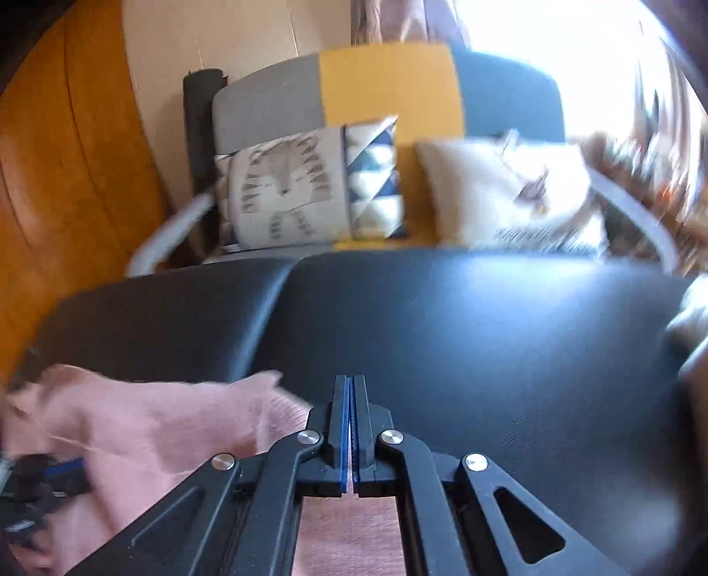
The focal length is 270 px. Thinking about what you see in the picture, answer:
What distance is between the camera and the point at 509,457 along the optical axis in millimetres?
126

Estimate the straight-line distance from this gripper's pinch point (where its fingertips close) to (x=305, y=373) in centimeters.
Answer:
8.3

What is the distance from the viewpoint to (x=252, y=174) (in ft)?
2.140

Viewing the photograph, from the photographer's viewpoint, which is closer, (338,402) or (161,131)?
(338,402)

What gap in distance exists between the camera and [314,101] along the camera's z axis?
60.9cm

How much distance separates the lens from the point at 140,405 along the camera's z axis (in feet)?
0.515

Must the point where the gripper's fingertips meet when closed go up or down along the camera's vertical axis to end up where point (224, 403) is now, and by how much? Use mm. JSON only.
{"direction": "down", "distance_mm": 25}

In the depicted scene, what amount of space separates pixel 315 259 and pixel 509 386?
0.791 ft

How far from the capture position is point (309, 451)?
0.231ft

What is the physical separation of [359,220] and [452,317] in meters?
0.497

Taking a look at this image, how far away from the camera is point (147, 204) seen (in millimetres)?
943

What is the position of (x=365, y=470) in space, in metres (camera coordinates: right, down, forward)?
(0.005, 0.045, 0.066)

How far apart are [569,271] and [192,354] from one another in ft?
1.329

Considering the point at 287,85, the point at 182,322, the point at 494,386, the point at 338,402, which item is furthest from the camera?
the point at 287,85

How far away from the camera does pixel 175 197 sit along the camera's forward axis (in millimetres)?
1120

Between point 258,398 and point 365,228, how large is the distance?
22.80 inches

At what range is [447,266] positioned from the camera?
25.9cm

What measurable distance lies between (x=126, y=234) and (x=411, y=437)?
4.216 feet

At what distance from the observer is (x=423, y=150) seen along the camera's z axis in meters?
0.604

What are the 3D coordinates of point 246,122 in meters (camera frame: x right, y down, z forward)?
(-0.318, -0.586, 0.666)

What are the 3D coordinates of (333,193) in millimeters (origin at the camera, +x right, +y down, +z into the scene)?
(-34, -283, 628)

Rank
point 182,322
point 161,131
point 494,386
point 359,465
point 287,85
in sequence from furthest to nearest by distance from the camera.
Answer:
point 161,131 → point 287,85 → point 182,322 → point 494,386 → point 359,465

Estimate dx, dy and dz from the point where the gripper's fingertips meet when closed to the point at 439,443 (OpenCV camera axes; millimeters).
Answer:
(55, 46, 17)

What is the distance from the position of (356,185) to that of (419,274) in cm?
44.3

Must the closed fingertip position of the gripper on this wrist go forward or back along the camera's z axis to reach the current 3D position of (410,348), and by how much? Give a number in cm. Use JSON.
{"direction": "forward", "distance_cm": 7.2}

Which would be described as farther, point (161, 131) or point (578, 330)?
point (161, 131)

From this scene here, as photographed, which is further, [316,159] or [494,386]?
[316,159]
